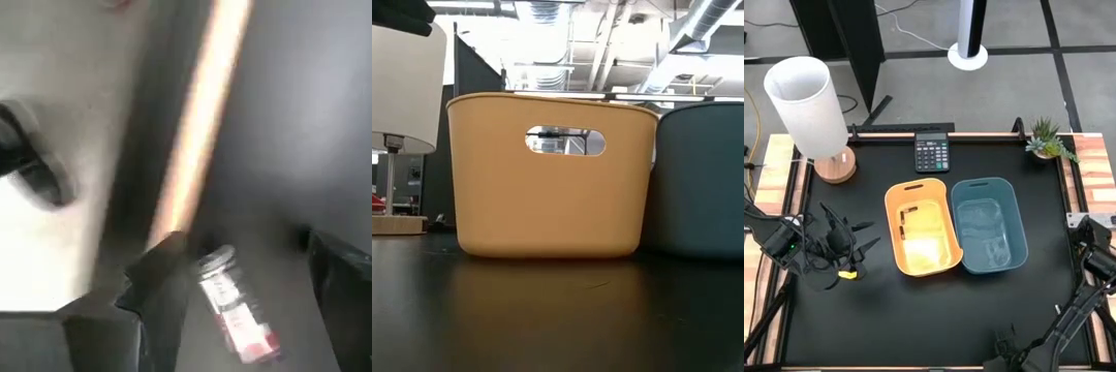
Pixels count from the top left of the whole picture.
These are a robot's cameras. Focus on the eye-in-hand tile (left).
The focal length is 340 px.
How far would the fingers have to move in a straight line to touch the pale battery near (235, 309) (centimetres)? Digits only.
2.6
